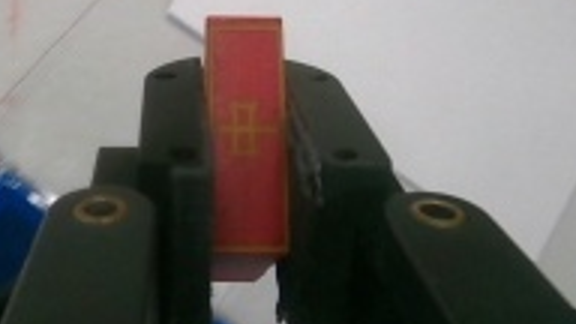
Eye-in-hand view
Question: The point at (430,118) is how far from the camera?
Answer: Approximately 8.9 inches.

Question: How far back from the lens is the point at (403,154)?
Answer: Approximately 8.6 inches.

Question: Between the point at (127,88) and the point at (121,319), what's closest to the camera?
Answer: The point at (121,319).

Question: What's farther from the viewpoint: the point at (454,319) or the point at (493,184)?
Answer: The point at (493,184).

Question: Guess how far the point at (436,319) is from the lens.
Answer: Approximately 2.7 inches.

Question: Taking depth into account, what's the distance between the point at (436,319) and the point at (121,319)?
Answer: Approximately 1.2 inches.

